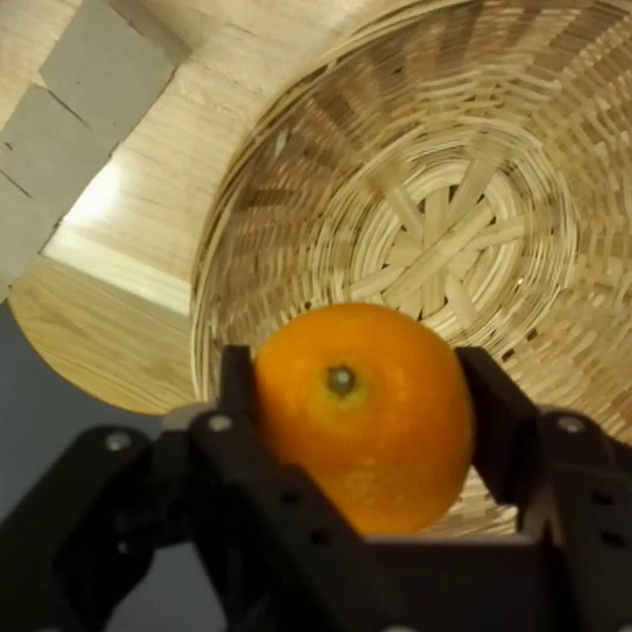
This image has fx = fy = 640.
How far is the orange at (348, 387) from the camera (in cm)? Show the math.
True size ≈ 5.4 cm
Edge pixels: (283, 326), (460, 491)
Apparent size = √((460 − 283)² + (491 − 326)²) = 242 px
Distance = focal length × true size / apparent size = 640 × 5.4 / 242 = 14.3 cm
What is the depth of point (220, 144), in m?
0.270
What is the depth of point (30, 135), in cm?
28.4
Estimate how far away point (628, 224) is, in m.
0.237
